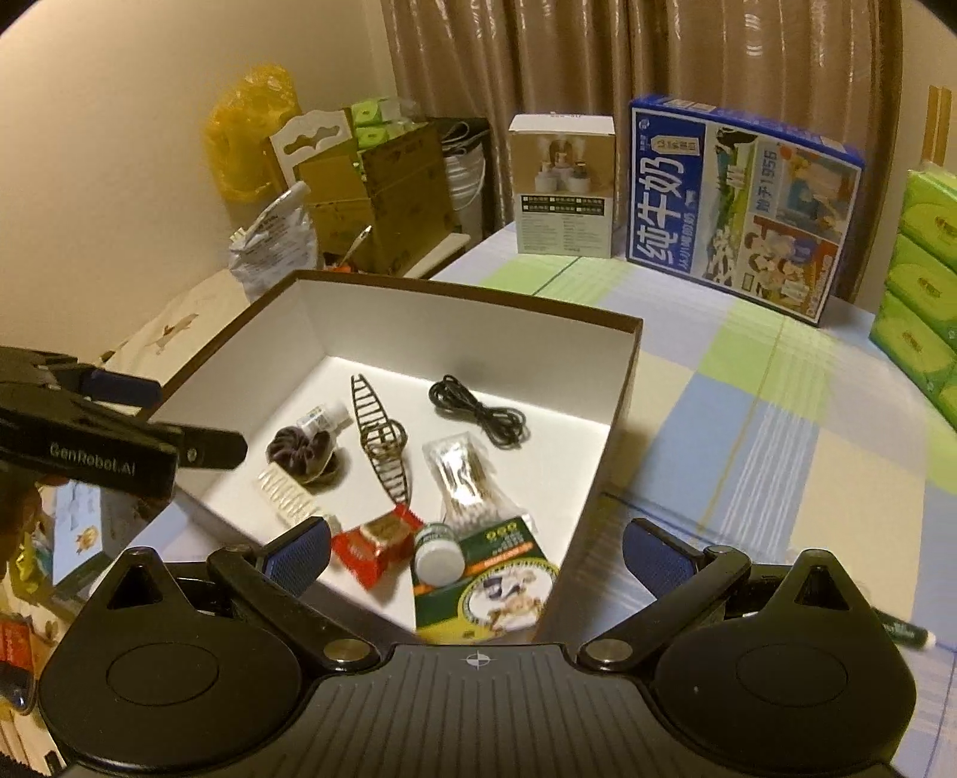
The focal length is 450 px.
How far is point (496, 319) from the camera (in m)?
0.357
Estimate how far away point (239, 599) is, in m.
0.069
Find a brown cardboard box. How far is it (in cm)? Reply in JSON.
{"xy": [404, 198], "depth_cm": 117.8}
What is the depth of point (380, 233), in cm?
113.8
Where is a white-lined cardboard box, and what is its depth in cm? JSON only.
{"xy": [553, 360], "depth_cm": 36.1}
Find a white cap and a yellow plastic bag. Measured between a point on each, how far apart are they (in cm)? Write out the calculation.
White cap: pixel (440, 560), depth ~ 27.4 cm
Yellow plastic bag: pixel (261, 103), depth ~ 108.0 cm
Gap across the image ~ 131.8 cm
Depth gap = 108.0 - 27.4 = 80.6 cm
Total distance = sqrt(gap across the image**2 + depth gap**2) = sqrt(131.8**2 + 80.6**2) = 154.5 cm
